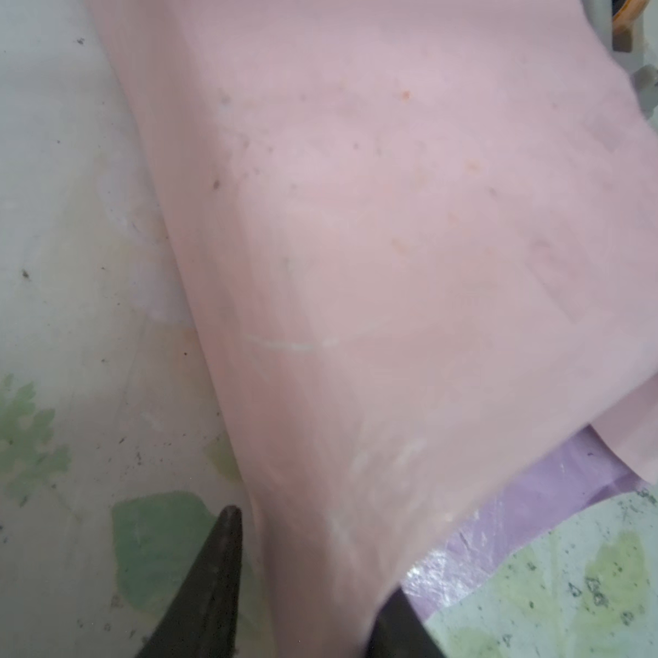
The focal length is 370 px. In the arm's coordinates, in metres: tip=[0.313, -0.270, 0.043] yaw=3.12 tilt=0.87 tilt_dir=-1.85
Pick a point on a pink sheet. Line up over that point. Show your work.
Pink sheet: pixel (466, 277)
Spot straight below the gripper: (260, 516)
Error right in the image ~ 0.019 m
Error up in the image ~ 0.044 m
Image right, in the arm's axes = (cos(yaw), sin(yaw)) = (cos(3.12), sin(3.12)) = (-1.000, 0.022)
Image up, in the arm's axes = (-sin(yaw), cos(yaw)) = (-0.022, -1.000)
Move = error right * image right + error up * image up = 0.019 * (-1.000, 0.022) + 0.044 * (-0.022, -1.000) = (-0.020, -0.044) m
New position = tip + move = (0.313, -0.270) + (-0.020, -0.044) = (0.293, -0.314) m
Distance to move = sqrt((-0.020)**2 + (-0.044)**2) = 0.048 m
Lined up already (within 0.02 m)? 0.048 >= 0.02, so no
